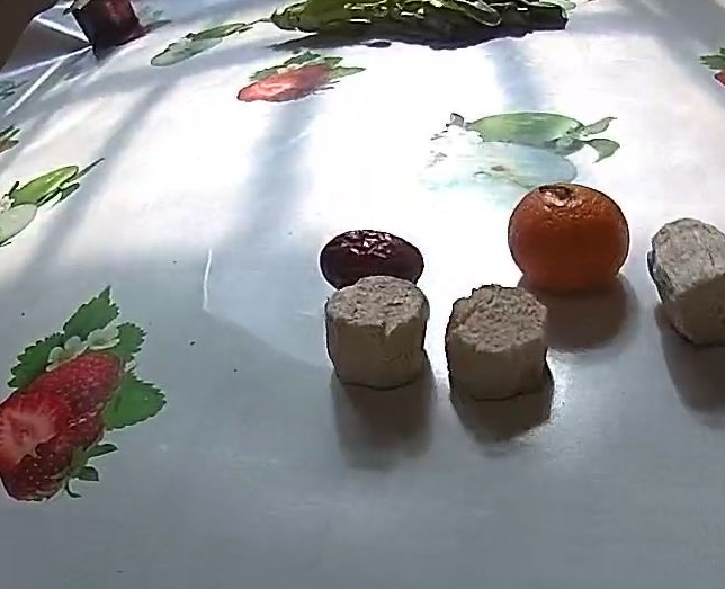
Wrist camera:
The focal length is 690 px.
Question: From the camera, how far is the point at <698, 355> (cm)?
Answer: ~17.1 cm

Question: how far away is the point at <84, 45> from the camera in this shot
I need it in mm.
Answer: ~689 mm

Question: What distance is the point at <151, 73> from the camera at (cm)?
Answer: ~50.0 cm

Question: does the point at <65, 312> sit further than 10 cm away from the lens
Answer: yes

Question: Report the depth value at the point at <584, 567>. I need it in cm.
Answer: ~13.0 cm

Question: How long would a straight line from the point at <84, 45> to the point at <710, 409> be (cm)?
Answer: ~73.0 cm

